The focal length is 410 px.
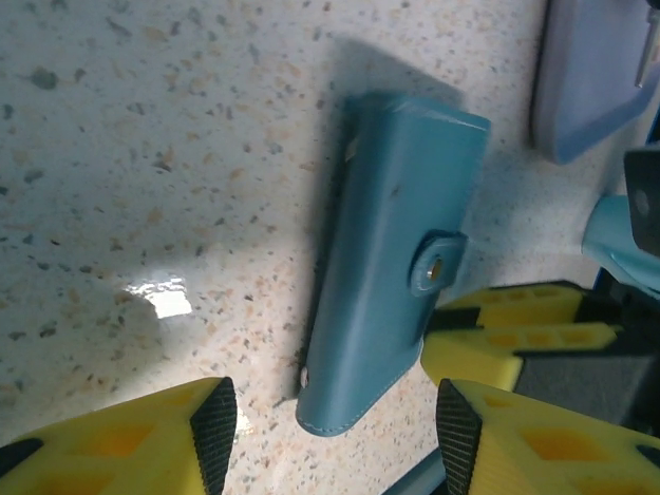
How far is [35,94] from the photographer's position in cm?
6.8

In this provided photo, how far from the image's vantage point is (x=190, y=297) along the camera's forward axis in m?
0.10

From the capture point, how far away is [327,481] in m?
0.18

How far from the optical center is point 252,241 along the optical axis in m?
0.11

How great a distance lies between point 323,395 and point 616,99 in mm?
311

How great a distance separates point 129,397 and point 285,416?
0.06 metres

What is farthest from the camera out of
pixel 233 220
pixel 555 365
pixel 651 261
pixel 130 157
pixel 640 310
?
pixel 651 261

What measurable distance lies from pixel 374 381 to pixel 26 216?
112mm

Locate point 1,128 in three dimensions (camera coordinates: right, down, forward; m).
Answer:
(-0.053, -0.019, 0.066)

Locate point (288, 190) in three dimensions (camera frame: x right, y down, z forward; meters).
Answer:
(-0.011, -0.016, 0.112)

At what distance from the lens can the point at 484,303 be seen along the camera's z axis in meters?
0.17

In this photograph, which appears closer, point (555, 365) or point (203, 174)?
point (203, 174)

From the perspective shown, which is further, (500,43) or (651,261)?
(651,261)

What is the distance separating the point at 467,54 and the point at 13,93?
142 mm

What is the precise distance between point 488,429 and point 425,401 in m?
0.17

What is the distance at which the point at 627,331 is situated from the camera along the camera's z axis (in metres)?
0.13

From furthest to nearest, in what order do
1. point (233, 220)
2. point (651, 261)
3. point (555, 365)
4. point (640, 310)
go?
point (651, 261)
point (640, 310)
point (555, 365)
point (233, 220)

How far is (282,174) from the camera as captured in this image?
0.358 ft

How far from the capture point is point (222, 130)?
93 mm

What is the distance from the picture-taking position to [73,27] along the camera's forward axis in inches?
2.69

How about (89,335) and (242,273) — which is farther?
(242,273)

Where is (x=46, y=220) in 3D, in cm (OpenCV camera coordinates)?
(-5.2, -0.5, 7.4)
